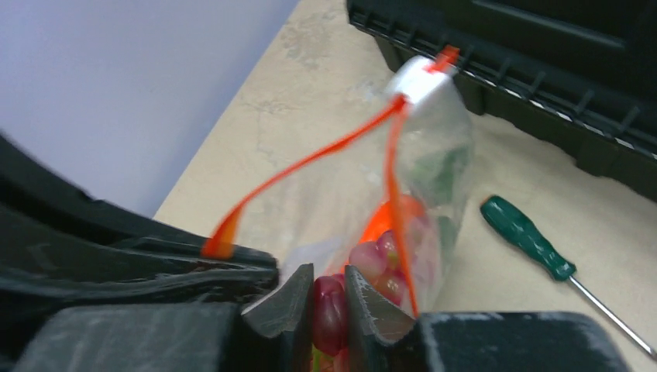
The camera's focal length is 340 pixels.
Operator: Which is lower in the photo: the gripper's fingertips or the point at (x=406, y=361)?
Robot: the point at (x=406, y=361)
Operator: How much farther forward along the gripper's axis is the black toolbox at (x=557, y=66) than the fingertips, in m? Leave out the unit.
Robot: 0.123
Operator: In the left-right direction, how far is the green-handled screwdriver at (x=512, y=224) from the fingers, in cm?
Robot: right by 15.4
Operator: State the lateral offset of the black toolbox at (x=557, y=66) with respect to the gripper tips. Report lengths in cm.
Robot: right by 14.5
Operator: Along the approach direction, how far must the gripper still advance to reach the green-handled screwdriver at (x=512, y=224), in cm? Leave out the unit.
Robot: 10.3
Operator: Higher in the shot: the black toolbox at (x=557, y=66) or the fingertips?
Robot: the black toolbox at (x=557, y=66)
